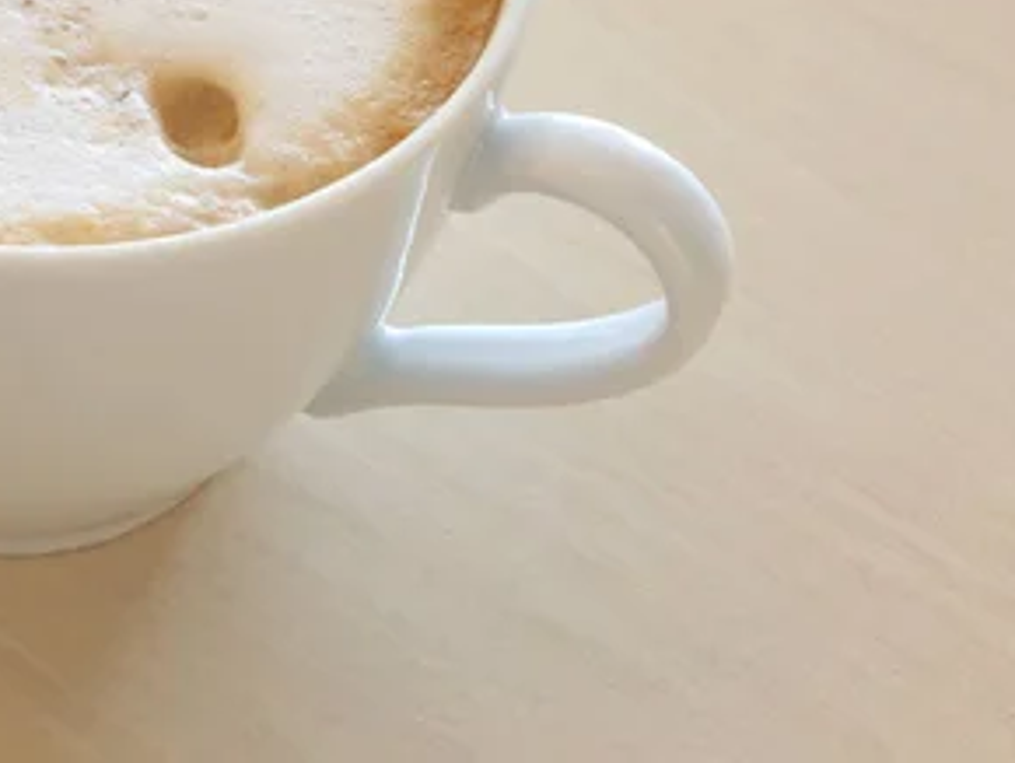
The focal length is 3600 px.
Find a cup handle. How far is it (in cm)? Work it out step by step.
Pixel: (561, 344)
Opposite edges: (316, 414), (698, 183)
Span in pixels = sqrt((698 - 316)**2 + (414 - 183)**2) = 446 px
True span ~ 4.4 cm
Distance = focal length * true span / span in pixels = 3600 * 4.4 / 446 = 35.5 cm
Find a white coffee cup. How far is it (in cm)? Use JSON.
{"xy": [138, 320], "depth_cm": 32.0}
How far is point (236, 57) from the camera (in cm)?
34.3
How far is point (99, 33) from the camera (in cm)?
34.1
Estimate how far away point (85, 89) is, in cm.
33.7
